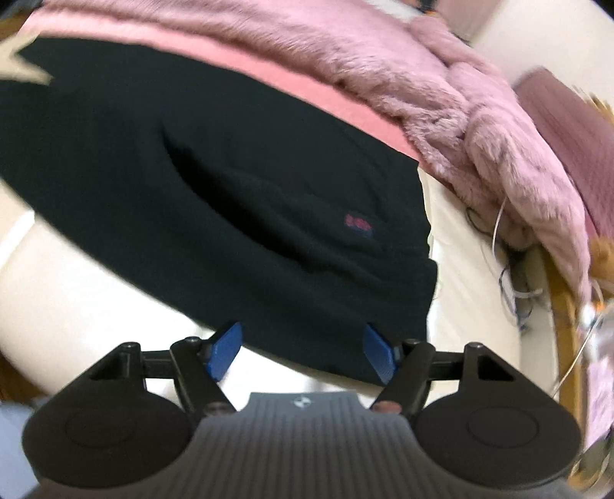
A string stretched from the spot at <399, 158> to the spot at <375, 278> would measure 22.1 cm.
A string stretched from the spot at <548, 264> to the spot at <500, 174> would measure 20.0 cm.
A string stretched from the spot at <368, 248> to the spot at <297, 260> would measure 7.5 cm.
The depth of the spot at <379, 219> is 30.4 cm.
The z-distance from the camera to the spot at <297, 260> is 24.5 cm.
The spot at <368, 248> appears at a camera distance of 27.2 cm.
The estimated depth of the spot at <375, 278> from the camera is 26.0 cm.
